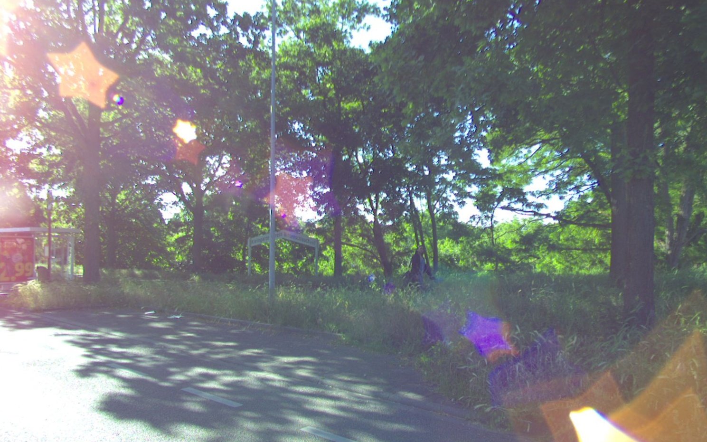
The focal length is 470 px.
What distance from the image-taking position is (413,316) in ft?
24.5

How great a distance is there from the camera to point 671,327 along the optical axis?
535cm

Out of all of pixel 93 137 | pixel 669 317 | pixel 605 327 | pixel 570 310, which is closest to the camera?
pixel 669 317

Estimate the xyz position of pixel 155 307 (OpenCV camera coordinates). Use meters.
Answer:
(-5.18, 2.20, 12.06)

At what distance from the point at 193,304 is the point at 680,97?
9.83 m

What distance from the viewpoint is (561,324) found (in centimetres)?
559

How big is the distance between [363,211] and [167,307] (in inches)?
546

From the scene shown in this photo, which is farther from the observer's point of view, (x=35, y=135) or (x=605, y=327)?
(x=35, y=135)

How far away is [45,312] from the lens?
1187 centimetres

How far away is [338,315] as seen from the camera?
8522 millimetres

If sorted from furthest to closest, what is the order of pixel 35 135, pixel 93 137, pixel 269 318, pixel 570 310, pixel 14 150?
pixel 35 135 → pixel 14 150 → pixel 93 137 → pixel 269 318 → pixel 570 310

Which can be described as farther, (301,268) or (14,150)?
(301,268)

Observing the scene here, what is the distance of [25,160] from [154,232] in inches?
408

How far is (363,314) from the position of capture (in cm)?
795

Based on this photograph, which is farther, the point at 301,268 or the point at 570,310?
the point at 301,268

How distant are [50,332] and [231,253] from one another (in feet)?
56.9

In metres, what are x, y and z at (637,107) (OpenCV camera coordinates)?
(3.17, -1.24, 5.56)

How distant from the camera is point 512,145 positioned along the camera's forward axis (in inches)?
445

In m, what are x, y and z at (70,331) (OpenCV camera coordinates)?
(-5.76, 2.19, 9.25)

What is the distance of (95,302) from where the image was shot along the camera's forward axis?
12.6 m

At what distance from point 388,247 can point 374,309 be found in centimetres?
1840

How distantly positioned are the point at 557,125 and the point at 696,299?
3.62 metres

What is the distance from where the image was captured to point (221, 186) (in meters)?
25.2
